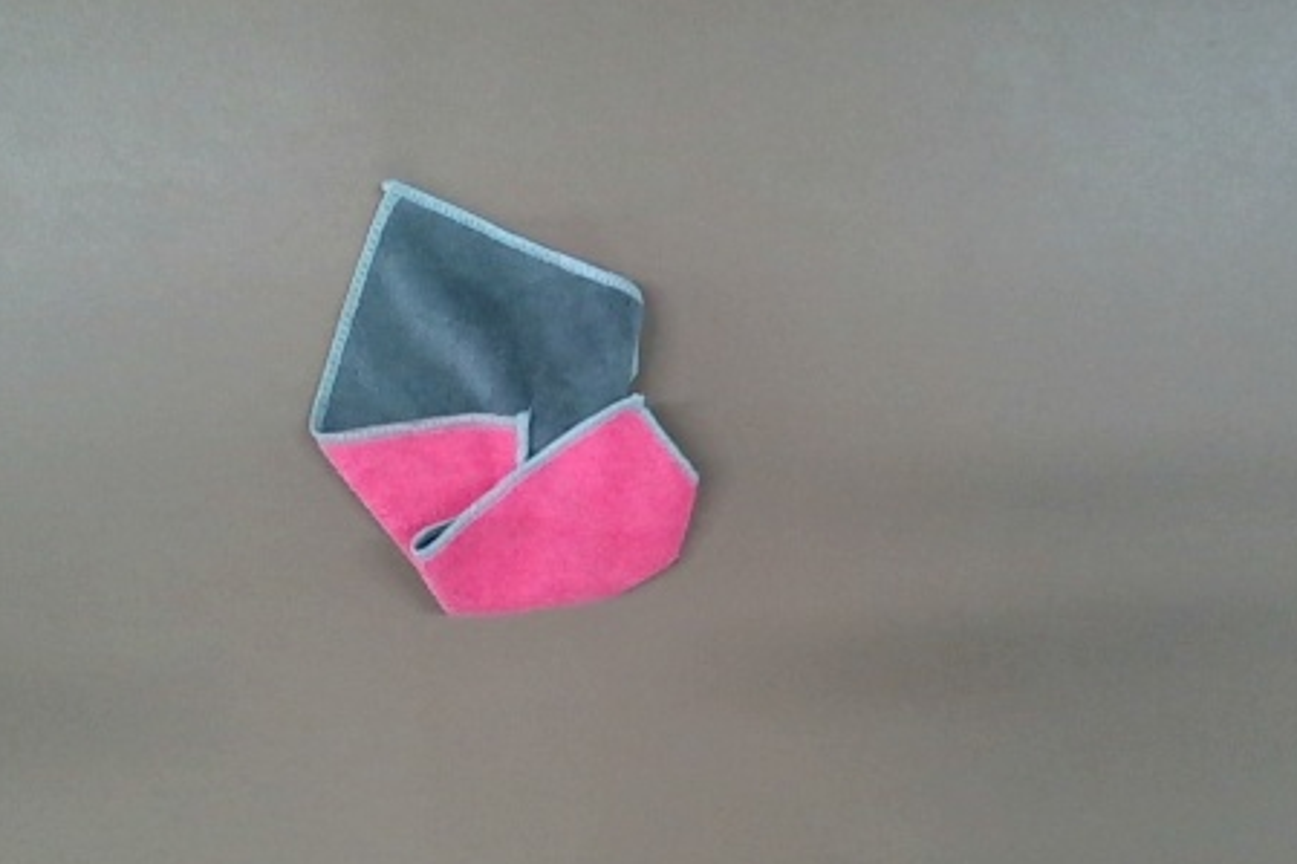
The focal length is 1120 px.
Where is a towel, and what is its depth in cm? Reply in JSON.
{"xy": [480, 417], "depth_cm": 54.2}
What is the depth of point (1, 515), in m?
0.555
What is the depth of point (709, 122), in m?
0.520
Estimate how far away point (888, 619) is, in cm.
56.7
